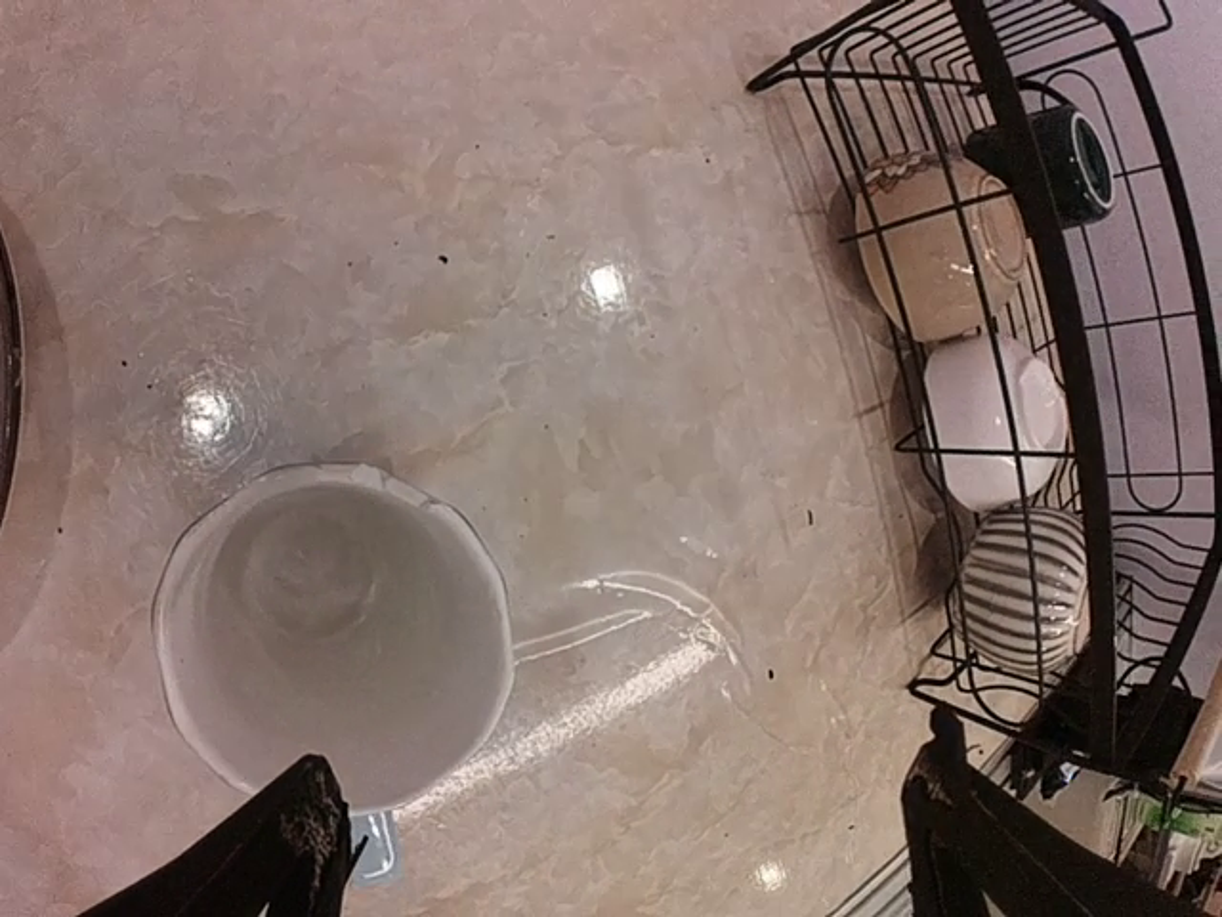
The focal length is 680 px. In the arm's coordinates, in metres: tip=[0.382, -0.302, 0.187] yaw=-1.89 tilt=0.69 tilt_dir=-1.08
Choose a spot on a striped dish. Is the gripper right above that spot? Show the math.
Striped dish: pixel (1016, 593)
Going straight down, the gripper lands at: (483, 684)
Gap right in the picture ≈ 0.295 m
Gap up in the picture ≈ -0.022 m (measured parallel to the ground, though from here the point appears above the landing spot)
Picture right, in the arm's axes = (cos(yaw), sin(yaw)) = (cos(-1.89), sin(-1.89)) = (-0.314, -0.949)
Picture up, in the arm's axes = (-sin(yaw), cos(yaw)) = (0.949, -0.314)
Move = gap right × picture right + gap up × picture up = 0.295 × (-0.314, -0.949) + (-0.022) × (0.949, -0.314) = (-0.114, -0.273) m
New position = tip + move = (0.382, -0.302) + (-0.114, -0.273) = (0.268, -0.575) m
Distance to move = √((-0.114)² + (-0.273)²) = 0.296 m
Lined up (within 0.02 m)? 0.296 ≥ 0.02, so no
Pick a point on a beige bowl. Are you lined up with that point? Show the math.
Beige bowl: pixel (905, 186)
Going straight down, the gripper lands at: (483, 684)
Gap right in the picture ≈ 0.241 m
Gap up in the picture ≈ 0.194 m
Picture right, in the arm's axes = (cos(yaw), sin(yaw)) = (cos(-1.89), sin(-1.89)) = (-0.314, -0.949)
Picture up, in the arm's axes = (-sin(yaw), cos(yaw)) = (0.949, -0.314)
Move = gap right × picture right + gap up × picture up = 0.241 × (-0.314, -0.949) + 0.194 × (0.949, -0.314) = (0.108, -0.290) m
New position = tip + move = (0.382, -0.302) + (0.108, -0.290) = (0.490, -0.592) m
Distance to move = √(0.108² + (-0.290)²) = 0.309 m
Lined up (within 0.02 m)? 0.309 ≥ 0.02, so no
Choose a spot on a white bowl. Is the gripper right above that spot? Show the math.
White bowl: pixel (965, 377)
Going straight down, the gripper lands at: (483, 684)
Gap right in the picture ≈ 0.287 m
Gap up in the picture ≈ 0.097 m
Picture right, in the arm's axes = (cos(yaw), sin(yaw)) = (cos(-1.89), sin(-1.89)) = (-0.314, -0.949)
Picture up, in the arm's axes = (-sin(yaw), cos(yaw)) = (0.949, -0.314)
Move = gap right × picture right + gap up × picture up = 0.287 × (-0.314, -0.949) + 0.097 × (0.949, -0.314) = (0.002, -0.303) m
New position = tip + move = (0.382, -0.302) + (0.002, -0.303) = (0.384, -0.605) m
Distance to move = √(0.002² + (-0.303)²) = 0.303 m
Lined up (within 0.02 m)? 0.303 ≥ 0.02, so no
